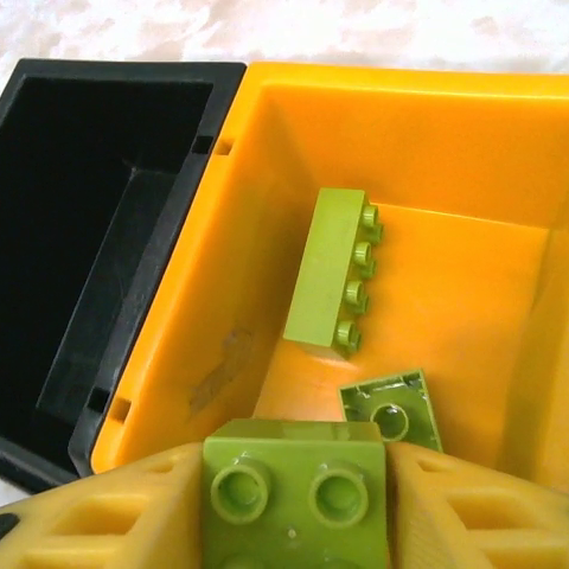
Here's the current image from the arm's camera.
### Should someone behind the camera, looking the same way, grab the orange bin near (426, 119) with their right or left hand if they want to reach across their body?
left

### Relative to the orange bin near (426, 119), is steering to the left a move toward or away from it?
away from

